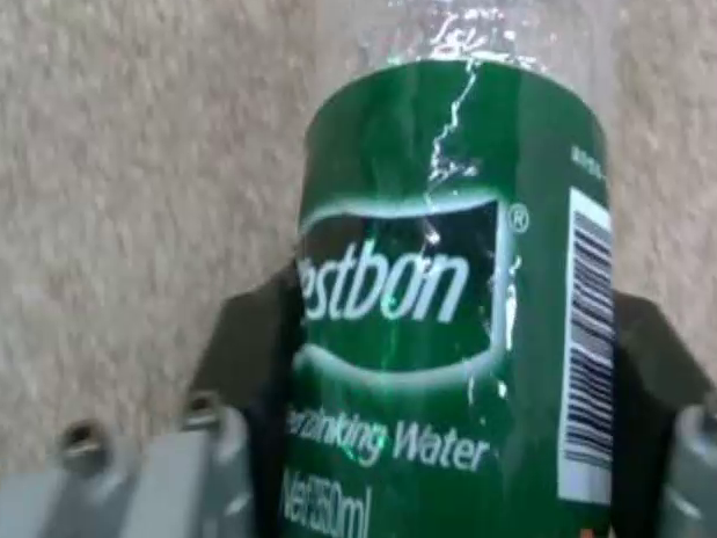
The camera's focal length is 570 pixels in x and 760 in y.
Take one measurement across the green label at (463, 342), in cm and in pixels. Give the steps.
Actual span ≈ 5.2 cm
Opposite edges: (304, 332), (610, 352)
Span in the image = √((610 - 304)² + (352 - 332)²) = 307 px
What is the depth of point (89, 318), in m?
0.121
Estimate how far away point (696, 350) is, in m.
0.153
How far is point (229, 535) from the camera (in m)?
0.083
